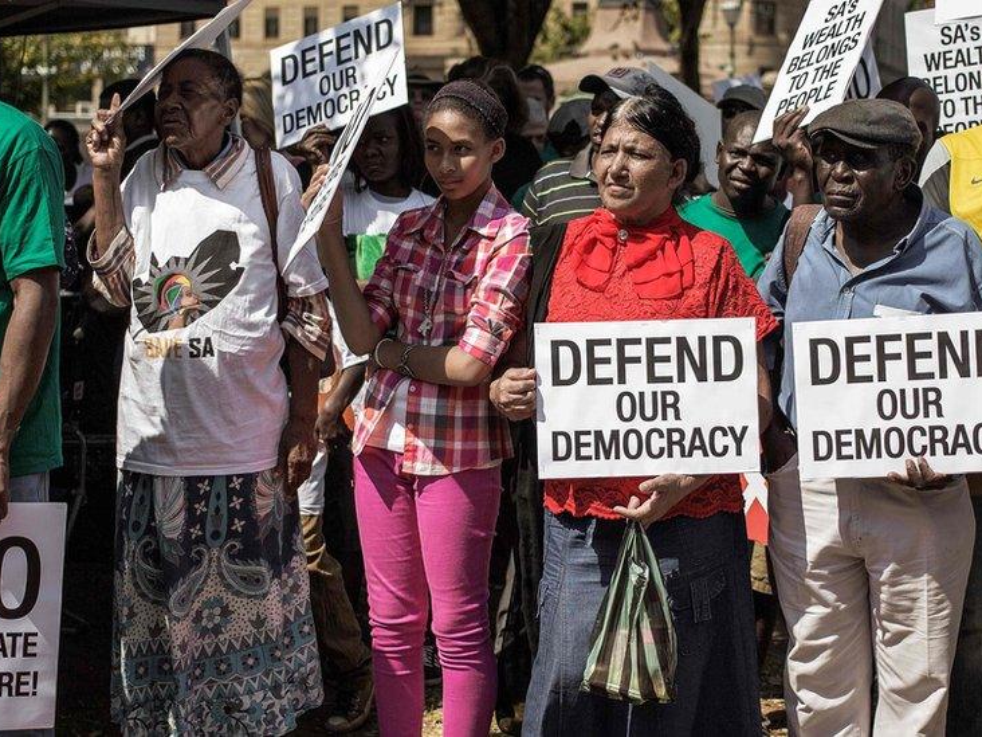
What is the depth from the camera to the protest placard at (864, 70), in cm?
687.1
